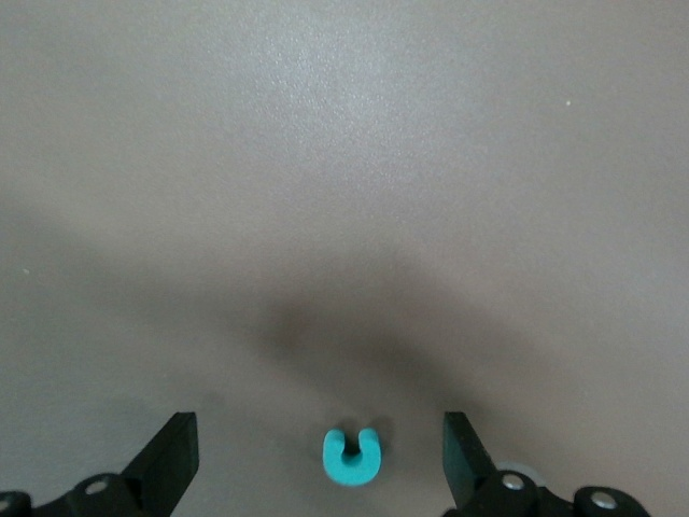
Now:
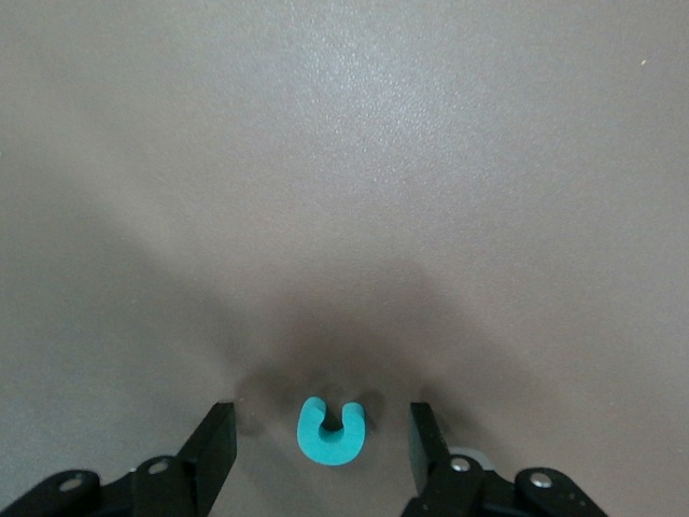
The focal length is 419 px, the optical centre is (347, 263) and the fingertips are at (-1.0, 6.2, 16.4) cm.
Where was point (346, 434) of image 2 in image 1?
[364, 456]
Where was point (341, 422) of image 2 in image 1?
[358, 447]
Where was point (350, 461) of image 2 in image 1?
[372, 477]
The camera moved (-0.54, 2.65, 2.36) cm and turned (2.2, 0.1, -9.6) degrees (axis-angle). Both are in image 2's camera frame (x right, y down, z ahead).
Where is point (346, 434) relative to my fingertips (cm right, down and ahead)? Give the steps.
Match in image 1: (364, 456)
Lens distortion: small
Corrected for the turn = (364, 456) rotated by (-2.2, -0.1, 9.6) degrees = (329, 476)
Shift in y = 476 - 434 = 42 px
Pixels from centre = 476 - 263 = 213 px
Depth = (focal length * move down - pixels from centre * move ahead) / shift = (419 * 2.65 - 213 * 2.36) / 42 = (1110.35 - 502.68) / 42 = 607.67 / 42 = 14.5 cm
Right of the camera = (x - centre x) * depth / focal length = (346 - 347) * 14.5 / 419 = 0.0 cm
Down from the camera = (y - centre y) * depth / focal length = (434 - 263) * 14.5 / 419 = 5.9 cm
Offset = (right, down, depth) - fingertips = (0.0, 5.9, 14.5) - (-1.0, 6.2, 16.4) = (1.0, -0.3, -1.9) cm
Between the fingers? yes
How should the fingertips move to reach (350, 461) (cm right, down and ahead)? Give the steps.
Match in image 1: (372, 477)
Lens distortion: small
Corrected for the turn = (372, 477) rotated by (-2.2, -0.1, 9.6) degrees = (334, 499)
Shift in y = 499 - 461 = 38 px
Pixels from centre = 499 - 263 = 236 px
Depth = (focal length * move down - pixels from centre * move ahead) / shift = (419 * 2.65 - 236 * 2.36) / 38 = (1110.35 - 556.96) / 38 = 553.39 / 38 = 14.6 cm
Right of the camera = (x - centre x) * depth / focal length = (350 - 347) * 14.6 / 419 = 0.1 cm
Down from the camera = (y - centre y) * depth / focal length = (461 - 263) * 14.6 / 419 = 6.9 cm
Offset = (right, down, depth) - fingertips = (0.1, 6.9, 14.6) - (-1.0, 6.2, 16.4) = (1.1, 0.7, -1.8) cm
Between the fingers? yes
